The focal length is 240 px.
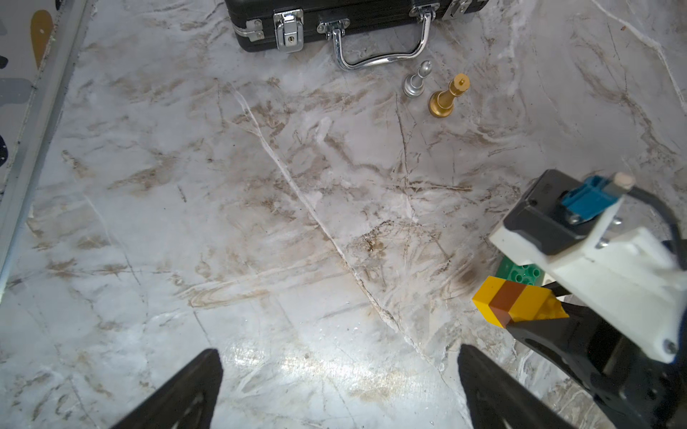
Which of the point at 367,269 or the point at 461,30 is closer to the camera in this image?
the point at 367,269

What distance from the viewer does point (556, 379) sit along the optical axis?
0.287 m

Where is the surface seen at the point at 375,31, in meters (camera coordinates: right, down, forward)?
(0.042, -0.211, 0.284)

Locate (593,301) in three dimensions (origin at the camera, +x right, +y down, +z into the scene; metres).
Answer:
(0.137, 0.039, 0.130)

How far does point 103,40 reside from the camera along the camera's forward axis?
0.244 metres

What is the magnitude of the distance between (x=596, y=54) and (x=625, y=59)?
48 millimetres

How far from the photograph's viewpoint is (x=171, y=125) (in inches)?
9.72

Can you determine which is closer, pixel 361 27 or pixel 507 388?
pixel 507 388

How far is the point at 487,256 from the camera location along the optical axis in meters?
0.285

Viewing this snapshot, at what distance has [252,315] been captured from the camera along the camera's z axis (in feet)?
0.804

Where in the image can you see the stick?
(513, 302)

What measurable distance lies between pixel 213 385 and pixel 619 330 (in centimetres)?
20.0

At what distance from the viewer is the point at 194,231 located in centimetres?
24.3

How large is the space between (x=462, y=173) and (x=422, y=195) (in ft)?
0.186

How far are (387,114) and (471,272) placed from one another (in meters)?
0.198

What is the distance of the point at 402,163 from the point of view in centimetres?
27.9

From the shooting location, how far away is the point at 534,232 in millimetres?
138

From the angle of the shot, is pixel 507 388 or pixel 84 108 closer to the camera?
pixel 507 388
